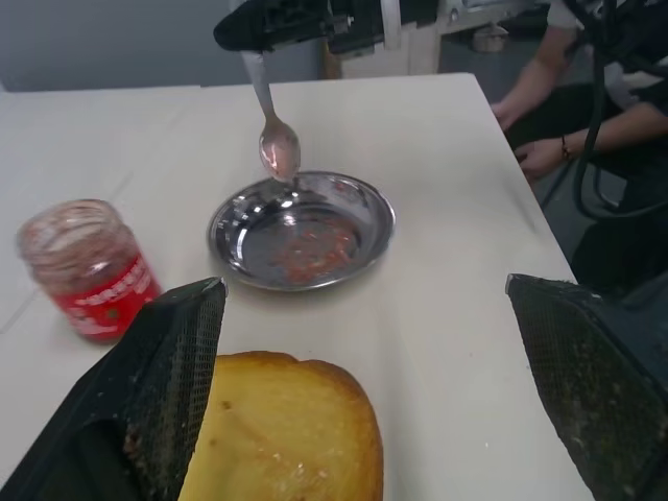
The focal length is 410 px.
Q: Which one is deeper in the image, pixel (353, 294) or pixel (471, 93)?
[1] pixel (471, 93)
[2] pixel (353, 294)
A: [1] pixel (471, 93)
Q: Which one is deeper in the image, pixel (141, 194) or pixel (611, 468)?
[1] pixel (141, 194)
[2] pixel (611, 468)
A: [1] pixel (141, 194)
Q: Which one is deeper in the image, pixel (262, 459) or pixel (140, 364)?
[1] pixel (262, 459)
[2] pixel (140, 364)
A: [1] pixel (262, 459)
